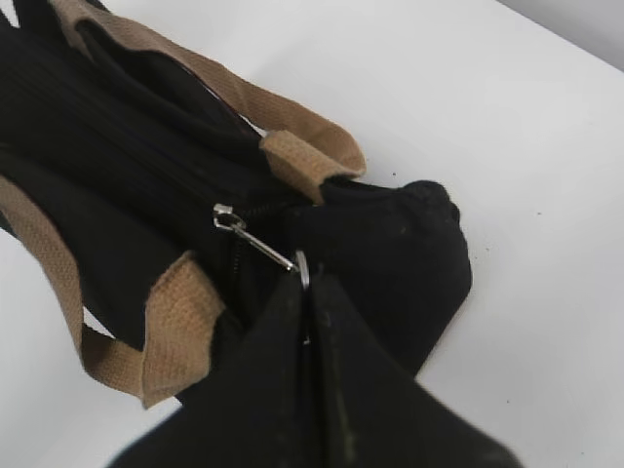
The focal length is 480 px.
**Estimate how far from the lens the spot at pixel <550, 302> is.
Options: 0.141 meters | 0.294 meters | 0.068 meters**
0.294 meters

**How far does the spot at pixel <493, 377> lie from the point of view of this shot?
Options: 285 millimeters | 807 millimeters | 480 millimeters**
285 millimeters

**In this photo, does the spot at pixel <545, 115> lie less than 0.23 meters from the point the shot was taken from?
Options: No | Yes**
No

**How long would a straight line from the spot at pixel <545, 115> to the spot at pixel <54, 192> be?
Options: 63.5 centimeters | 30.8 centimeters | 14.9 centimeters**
30.8 centimeters

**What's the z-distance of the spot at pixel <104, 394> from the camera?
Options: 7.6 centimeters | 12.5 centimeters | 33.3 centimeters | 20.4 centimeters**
33.3 centimeters

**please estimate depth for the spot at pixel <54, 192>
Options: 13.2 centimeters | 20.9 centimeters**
20.9 centimeters

